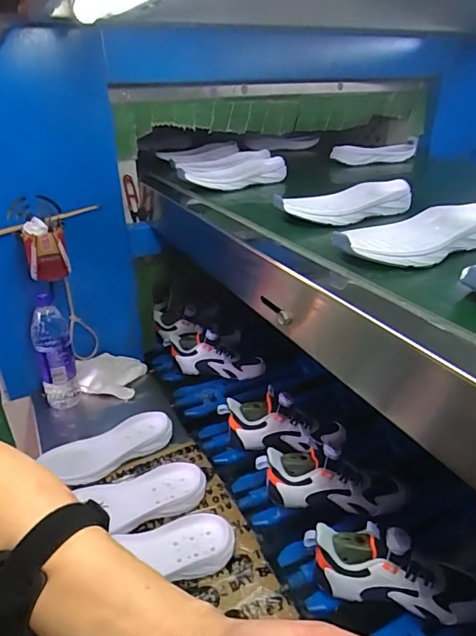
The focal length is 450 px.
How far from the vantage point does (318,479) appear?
0.659 m

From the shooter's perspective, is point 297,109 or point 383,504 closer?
point 383,504

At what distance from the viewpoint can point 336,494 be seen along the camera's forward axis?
2.197 ft

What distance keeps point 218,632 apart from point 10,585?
0.117 metres

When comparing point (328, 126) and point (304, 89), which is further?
point (328, 126)

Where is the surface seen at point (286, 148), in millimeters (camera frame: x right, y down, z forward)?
(133, -460, 1228)

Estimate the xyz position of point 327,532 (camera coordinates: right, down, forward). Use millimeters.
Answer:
(113, 271, 570)

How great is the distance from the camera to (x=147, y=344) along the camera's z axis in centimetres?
101.5

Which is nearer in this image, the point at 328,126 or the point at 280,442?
the point at 280,442

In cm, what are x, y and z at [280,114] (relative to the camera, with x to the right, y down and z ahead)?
(9.0, -43.0, 95.5)

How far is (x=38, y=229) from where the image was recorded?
73.3cm

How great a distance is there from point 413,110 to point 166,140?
592mm

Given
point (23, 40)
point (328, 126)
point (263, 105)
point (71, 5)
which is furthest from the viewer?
point (328, 126)

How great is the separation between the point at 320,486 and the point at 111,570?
461mm

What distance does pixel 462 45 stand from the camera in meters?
0.991

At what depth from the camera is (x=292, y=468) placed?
0.669 meters

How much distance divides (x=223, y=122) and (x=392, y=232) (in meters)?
0.601

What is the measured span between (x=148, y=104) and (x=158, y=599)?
79.5 cm

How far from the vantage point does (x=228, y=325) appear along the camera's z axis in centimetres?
115.3

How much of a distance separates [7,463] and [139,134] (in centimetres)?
69.8

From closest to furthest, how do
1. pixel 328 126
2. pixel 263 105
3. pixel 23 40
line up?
pixel 23 40, pixel 263 105, pixel 328 126

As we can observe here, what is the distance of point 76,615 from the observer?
0.243 meters

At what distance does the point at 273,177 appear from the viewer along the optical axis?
0.852m
